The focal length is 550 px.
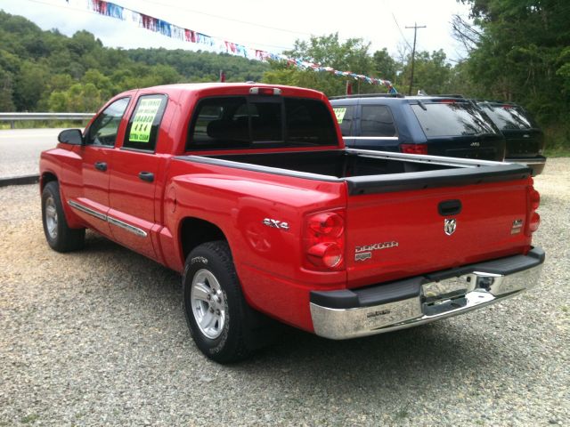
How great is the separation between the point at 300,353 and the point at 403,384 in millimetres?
733

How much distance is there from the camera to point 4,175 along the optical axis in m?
10.3

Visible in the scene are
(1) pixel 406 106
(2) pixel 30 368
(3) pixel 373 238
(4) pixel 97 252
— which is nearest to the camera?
(3) pixel 373 238

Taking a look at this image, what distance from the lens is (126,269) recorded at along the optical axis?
542 centimetres

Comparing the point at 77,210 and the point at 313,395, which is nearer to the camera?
the point at 313,395

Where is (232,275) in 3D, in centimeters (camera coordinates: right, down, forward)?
(-32, 37, 327)

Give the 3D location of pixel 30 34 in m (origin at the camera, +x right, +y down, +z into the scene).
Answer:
(-26.79, -18.91, 57.44)

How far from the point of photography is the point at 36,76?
185 ft

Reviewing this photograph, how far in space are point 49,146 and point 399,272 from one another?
14.6 metres

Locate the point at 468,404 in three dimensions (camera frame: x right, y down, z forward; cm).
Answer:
(103, 107, 304)

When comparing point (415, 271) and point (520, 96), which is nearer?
point (415, 271)

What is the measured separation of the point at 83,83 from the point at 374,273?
57.3 metres

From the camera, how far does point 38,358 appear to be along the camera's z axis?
3510mm

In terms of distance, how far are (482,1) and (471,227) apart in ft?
114

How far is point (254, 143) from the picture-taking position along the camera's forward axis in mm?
4484

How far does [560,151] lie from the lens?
20.0m

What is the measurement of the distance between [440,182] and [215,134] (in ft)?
6.40

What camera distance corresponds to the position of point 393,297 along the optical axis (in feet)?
9.15

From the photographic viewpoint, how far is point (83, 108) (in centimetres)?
3912

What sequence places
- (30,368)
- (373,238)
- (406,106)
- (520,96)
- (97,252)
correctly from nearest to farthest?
1. (373,238)
2. (30,368)
3. (97,252)
4. (406,106)
5. (520,96)

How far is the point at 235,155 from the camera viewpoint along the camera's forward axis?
4.40 m

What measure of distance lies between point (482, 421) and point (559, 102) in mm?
23030

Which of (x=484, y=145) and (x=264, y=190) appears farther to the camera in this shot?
(x=484, y=145)
